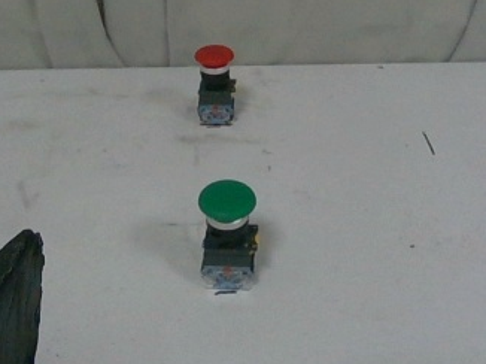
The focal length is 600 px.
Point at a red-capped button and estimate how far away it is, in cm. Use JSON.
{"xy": [213, 55], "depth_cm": 57.2}
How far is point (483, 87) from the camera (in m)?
0.651
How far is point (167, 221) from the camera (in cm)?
48.6
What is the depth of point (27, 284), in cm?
9.2
